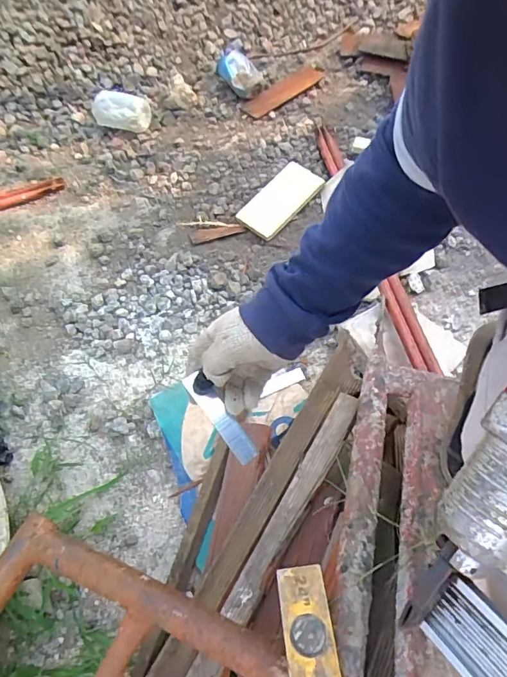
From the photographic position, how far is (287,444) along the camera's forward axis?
2.457 feet

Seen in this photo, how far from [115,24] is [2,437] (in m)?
1.235

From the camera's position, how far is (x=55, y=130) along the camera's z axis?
4.250 ft

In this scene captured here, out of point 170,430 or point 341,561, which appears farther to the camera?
point 170,430

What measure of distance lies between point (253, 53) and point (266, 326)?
1.209 meters

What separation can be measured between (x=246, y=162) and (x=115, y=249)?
15.21 inches

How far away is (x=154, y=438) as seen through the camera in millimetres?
859

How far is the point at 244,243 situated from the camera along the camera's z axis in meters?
1.064

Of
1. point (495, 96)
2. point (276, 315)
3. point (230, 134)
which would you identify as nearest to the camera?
point (495, 96)

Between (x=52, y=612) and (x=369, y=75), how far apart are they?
1.442m

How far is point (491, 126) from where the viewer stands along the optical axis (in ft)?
0.649

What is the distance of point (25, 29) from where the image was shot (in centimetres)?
135.5

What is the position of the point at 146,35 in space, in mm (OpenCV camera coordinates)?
(-317, -894, 1394)

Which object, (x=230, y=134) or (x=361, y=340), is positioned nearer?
(x=361, y=340)

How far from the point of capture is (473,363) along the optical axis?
0.597 metres

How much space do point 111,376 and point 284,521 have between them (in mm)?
448

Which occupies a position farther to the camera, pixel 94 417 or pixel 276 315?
pixel 94 417

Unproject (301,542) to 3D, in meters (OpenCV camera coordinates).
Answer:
(0.069, 0.292, 0.678)

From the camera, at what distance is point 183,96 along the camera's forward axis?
1.289 metres

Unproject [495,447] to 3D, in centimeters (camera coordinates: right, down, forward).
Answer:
(14.1, 6.3, 27.6)

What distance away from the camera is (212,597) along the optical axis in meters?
0.655

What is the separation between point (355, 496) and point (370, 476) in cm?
3.5

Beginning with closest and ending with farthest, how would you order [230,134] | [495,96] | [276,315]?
[495,96]
[276,315]
[230,134]
